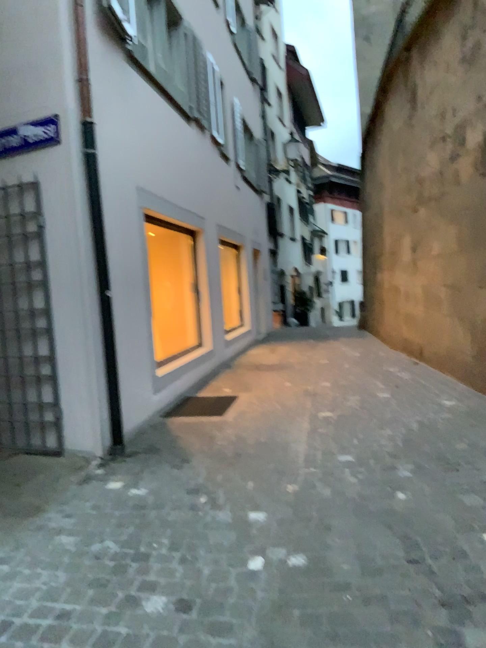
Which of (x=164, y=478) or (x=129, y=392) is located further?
(x=129, y=392)

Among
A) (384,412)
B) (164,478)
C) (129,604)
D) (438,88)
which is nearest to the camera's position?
(438,88)

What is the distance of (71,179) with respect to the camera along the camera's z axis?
4016mm

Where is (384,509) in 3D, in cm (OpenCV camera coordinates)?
(79, 106, 299)

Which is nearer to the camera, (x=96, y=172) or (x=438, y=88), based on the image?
(x=438, y=88)

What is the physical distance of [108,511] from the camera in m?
3.16

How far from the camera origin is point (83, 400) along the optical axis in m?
4.14

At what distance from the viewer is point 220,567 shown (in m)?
2.49

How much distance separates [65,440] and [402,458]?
100 inches

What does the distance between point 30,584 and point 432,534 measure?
1897 mm

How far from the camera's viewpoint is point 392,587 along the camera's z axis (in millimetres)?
2242

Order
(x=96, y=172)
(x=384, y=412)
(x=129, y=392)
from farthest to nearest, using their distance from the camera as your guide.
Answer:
(x=384, y=412)
(x=129, y=392)
(x=96, y=172)

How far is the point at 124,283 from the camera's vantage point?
168 inches

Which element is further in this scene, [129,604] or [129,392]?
[129,392]

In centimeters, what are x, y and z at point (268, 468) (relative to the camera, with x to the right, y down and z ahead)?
(19, 106, 379)

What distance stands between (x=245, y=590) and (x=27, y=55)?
406cm

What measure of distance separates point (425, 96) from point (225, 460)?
9.79 ft

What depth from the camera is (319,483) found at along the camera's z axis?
3.45 meters

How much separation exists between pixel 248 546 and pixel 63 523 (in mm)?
1092

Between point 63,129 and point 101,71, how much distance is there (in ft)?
1.86

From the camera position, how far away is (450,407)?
16.1ft

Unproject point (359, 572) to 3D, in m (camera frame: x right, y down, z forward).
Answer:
(0.52, 1.13, 2.38)

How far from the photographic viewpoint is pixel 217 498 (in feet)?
10.8
